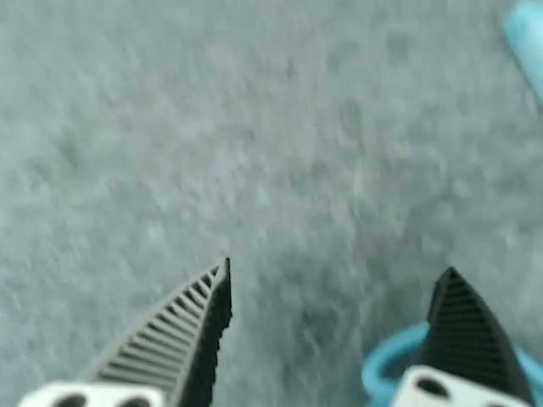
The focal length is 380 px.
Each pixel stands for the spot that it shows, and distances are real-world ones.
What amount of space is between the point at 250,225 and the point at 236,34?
0.131m

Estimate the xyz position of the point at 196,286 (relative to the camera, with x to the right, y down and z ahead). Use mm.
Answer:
(-22, 24, 112)

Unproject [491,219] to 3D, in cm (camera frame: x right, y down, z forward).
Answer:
(9.4, 0.6, 16.3)

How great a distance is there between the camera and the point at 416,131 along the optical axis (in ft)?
0.611

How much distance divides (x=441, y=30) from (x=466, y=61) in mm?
25

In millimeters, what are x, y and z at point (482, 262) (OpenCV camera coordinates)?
(86, 23, 156)

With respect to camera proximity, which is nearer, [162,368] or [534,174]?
[162,368]

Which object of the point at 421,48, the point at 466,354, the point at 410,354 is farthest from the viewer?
the point at 421,48

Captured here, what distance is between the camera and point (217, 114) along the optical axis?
215 mm

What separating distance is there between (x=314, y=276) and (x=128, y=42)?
0.203 m

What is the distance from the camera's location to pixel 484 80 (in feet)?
0.629

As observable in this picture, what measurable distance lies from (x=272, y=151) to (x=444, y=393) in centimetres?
14.6

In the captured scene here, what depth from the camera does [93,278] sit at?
0.190m

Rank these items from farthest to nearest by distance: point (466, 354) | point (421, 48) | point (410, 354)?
point (421, 48)
point (410, 354)
point (466, 354)

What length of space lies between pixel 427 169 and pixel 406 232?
33 mm

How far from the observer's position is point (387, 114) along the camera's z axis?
194 millimetres

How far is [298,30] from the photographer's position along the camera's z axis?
9.14 inches

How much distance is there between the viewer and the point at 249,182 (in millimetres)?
193

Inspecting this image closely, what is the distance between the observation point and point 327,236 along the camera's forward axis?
0.567 ft

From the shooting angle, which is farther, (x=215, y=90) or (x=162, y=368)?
(x=215, y=90)

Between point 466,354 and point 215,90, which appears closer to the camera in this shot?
point 466,354

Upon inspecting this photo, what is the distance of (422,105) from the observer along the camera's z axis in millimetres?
192

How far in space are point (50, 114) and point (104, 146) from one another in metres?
0.053
